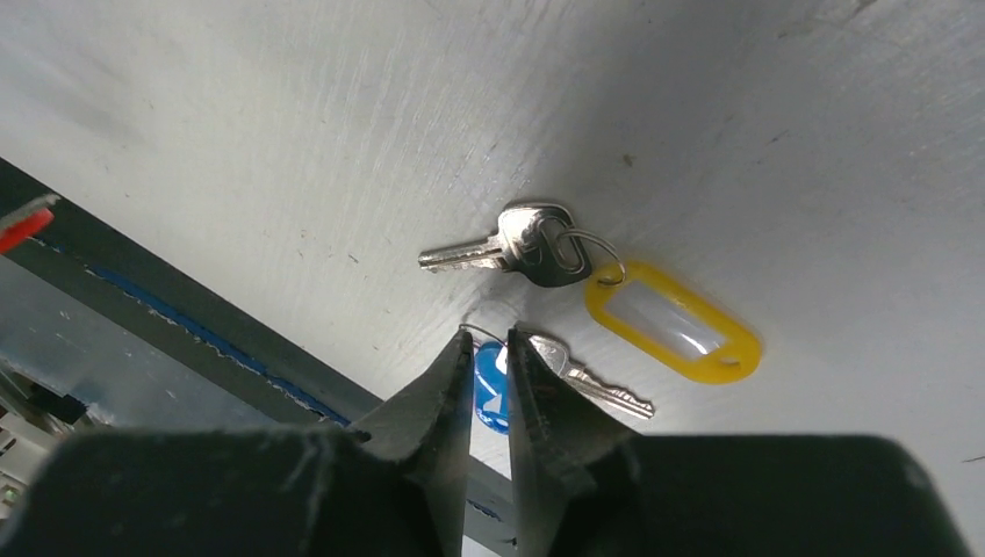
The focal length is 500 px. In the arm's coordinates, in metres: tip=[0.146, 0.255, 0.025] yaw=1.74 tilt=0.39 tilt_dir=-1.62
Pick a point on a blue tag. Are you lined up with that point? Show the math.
Blue tag: at (490, 354)
Spot straight below the gripper: (493, 316)
Gap right in the picture ≈ 0.000 m
Gap up in the picture ≈ -0.015 m
Picture right, in the arm's axes = (cos(yaw), sin(yaw)) = (cos(1.74), sin(1.74)) = (-0.168, 0.986)
Picture up, in the arm's axes = (-sin(yaw), cos(yaw)) = (-0.986, -0.168)
Move = gap right * picture right + gap up * picture up = 0.000 * (-0.168, 0.986) + (-0.015) * (-0.986, -0.168) = (0.015, 0.003) m
Goal = tip + move = (0.146, 0.255) + (0.015, 0.003) = (0.161, 0.258) m
Length of the move = sqrt(0.015^2 + 0.003^2) = 0.015 m
Lined up (within 0.02 m)? 0.015 < 0.02, so yes
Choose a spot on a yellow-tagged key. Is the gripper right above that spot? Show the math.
Yellow-tagged key: at (645, 308)
Spot straight below the gripper: (493, 316)
Gap right in the picture ≈ 0.042 m
Gap up in the picture ≈ 0.024 m
Picture right, in the arm's axes = (cos(yaw), sin(yaw)) = (cos(1.74), sin(1.74)) = (-0.168, 0.986)
Picture up, in the arm's axes = (-sin(yaw), cos(yaw)) = (-0.986, -0.168)
Move = gap right * picture right + gap up * picture up = 0.042 * (-0.168, 0.986) + 0.024 * (-0.986, -0.168) = (-0.031, 0.037) m
Goal = tip + move = (0.146, 0.255) + (-0.031, 0.037) = (0.115, 0.292) m
Length of the move = sqrt((-0.031)^2 + 0.037^2) = 0.048 m
Lined up (within 0.02 m)? 0.048 >= 0.02, so no
